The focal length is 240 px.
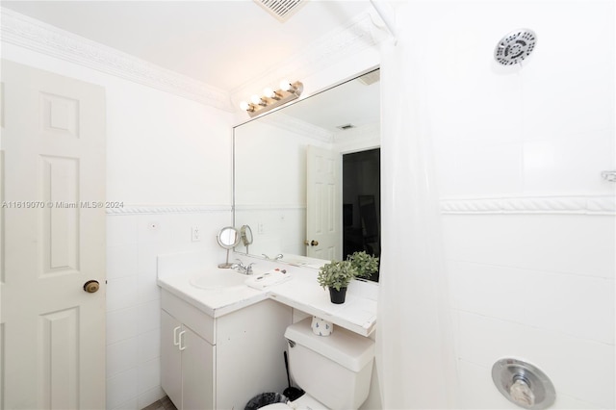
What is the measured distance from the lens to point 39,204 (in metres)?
1.17

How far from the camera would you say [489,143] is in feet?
2.87

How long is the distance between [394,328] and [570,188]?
2.37ft

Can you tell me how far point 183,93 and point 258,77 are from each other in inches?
21.5

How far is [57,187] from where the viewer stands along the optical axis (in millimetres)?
1202

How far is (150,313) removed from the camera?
1.58 metres

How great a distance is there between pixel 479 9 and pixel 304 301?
1.39 meters

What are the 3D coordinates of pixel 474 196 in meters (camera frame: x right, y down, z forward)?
(0.62, -0.03, 0.90)

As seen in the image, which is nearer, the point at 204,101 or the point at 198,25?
the point at 198,25

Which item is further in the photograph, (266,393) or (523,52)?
(266,393)

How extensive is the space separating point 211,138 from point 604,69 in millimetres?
1999

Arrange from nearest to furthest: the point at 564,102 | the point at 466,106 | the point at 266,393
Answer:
the point at 564,102 → the point at 466,106 → the point at 266,393

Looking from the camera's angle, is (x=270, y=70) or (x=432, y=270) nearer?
(x=432, y=270)

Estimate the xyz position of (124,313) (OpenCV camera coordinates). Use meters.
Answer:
(-1.11, 0.66, 1.47)

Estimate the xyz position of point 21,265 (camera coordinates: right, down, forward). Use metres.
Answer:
(-1.31, 0.28, 1.12)

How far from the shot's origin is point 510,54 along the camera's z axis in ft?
2.65

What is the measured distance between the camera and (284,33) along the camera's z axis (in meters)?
1.31

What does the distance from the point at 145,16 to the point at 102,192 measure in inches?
36.2

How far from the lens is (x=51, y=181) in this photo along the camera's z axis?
46.8 inches

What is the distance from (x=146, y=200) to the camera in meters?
1.57

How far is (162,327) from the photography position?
5.24 ft

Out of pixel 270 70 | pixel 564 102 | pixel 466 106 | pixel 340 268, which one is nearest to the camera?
pixel 564 102

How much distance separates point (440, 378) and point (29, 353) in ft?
5.89
